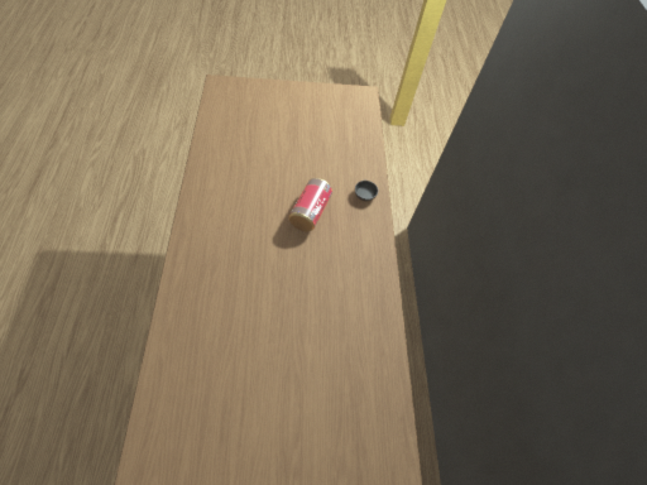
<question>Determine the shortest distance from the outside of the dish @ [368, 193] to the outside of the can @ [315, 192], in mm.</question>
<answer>62 mm.</answer>
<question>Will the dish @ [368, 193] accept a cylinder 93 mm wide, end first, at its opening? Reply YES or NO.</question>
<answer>NO.</answer>
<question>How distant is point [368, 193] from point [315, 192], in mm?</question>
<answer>162 mm.</answer>
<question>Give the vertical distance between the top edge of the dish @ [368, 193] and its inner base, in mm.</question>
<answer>18 mm.</answer>
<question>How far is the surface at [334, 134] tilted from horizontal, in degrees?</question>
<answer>0 deg.</answer>
